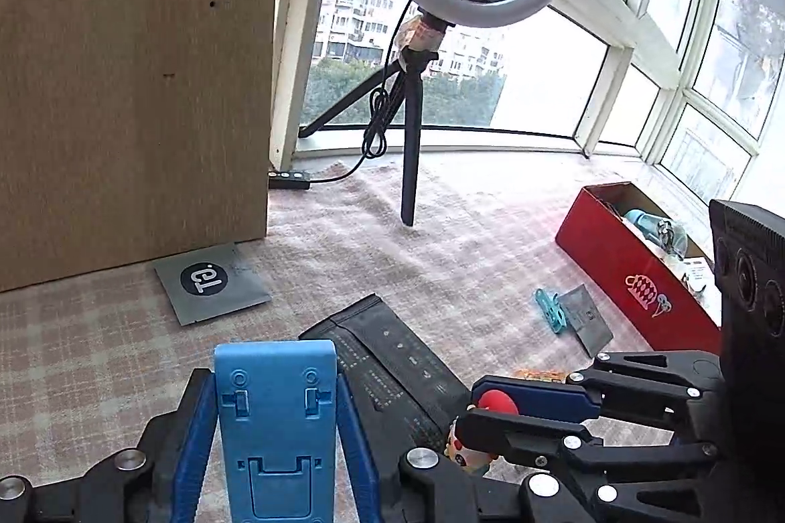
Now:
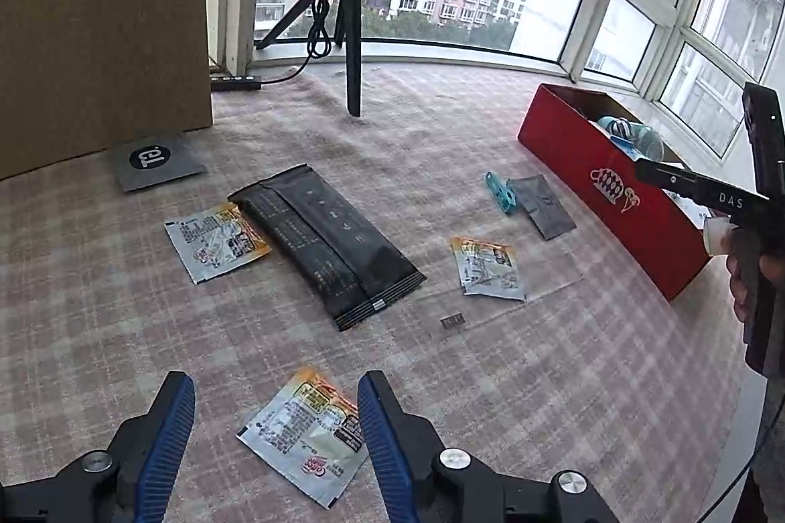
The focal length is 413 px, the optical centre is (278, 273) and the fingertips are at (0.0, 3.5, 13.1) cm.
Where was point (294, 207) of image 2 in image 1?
[373, 353]
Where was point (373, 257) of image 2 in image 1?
[455, 408]
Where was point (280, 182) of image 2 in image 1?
[352, 318]
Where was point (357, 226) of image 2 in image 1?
[436, 372]
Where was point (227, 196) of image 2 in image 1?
[298, 335]
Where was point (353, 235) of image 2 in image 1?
[434, 384]
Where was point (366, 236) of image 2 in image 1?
[446, 384]
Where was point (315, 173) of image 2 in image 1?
[384, 305]
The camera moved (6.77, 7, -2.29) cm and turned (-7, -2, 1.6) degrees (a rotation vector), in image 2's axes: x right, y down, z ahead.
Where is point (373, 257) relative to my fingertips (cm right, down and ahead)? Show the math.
In image 1: (455, 408)
Lens distortion: too large to triangulate
Depth ≈ 28.5 cm
Right of the camera = (x - centre x) · depth / focal length = (373 - 278) · 28.5 / 413 = 6.6 cm
Down from the camera = (y - centre y) · depth / focal length = (257 - 273) · 28.5 / 413 = -1.1 cm
Offset = (right, down, depth) - fingertips = (6.6, -1.1, 28.5) - (0.0, 3.5, 13.1) = (6.6, -4.6, 15.4) cm
Between the fingers? no
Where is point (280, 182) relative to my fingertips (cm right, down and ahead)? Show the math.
In image 1: (352, 318)
Lens distortion: small
Without the rotation = (352, 318) rotated by (7, 2, -1.6) degrees = (367, 265)
Parallax in x = 367 - 280 = 87 px
Pixels from centre = 367 - 278 = 89 px
Depth = (focal length · move right - pixels from centre · move ahead) / parallax = (413 · 6.77 - 89 · (-2.29)) / 87 = (2796.01 - (-203.81)) / 87 = 2999.82 / 87 = 34.5 cm
Right of the camera ≈ 0.3 cm
Down from the camera ≈ -7.7 cm
Offset = (right, down, depth) - fingertips = (0.3, -7.7, 34.5) - (0.0, 3.5, 13.1) = (0.3, -11.2, 21.4) cm
Between the fingers? no
